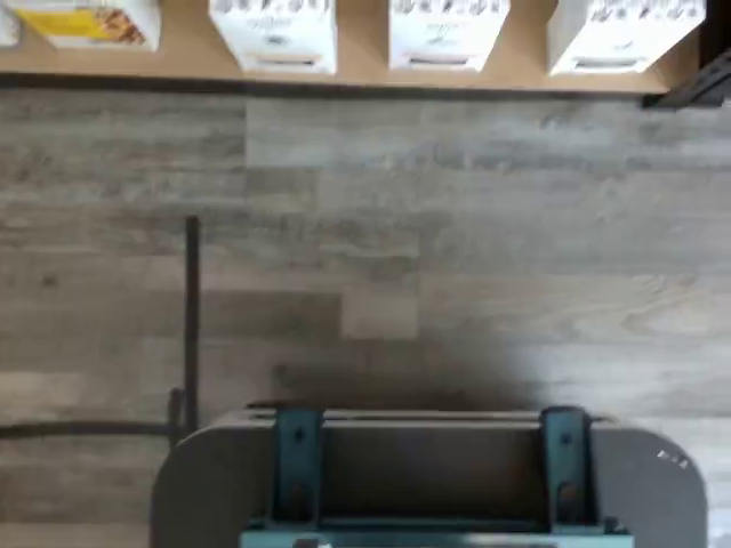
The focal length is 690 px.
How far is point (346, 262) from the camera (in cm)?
95.9
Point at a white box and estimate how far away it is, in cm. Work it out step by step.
Pixel: (597, 37)
Edge pixels: (548, 37), (683, 37)
Size in the image = 683 - 548 = 135 px
Real size ~ 16.0 cm
Distance = focal length * real size / size in the image = 690 * 16.0 / 135 = 81.8 cm
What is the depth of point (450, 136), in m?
0.961
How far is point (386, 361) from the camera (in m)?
0.955
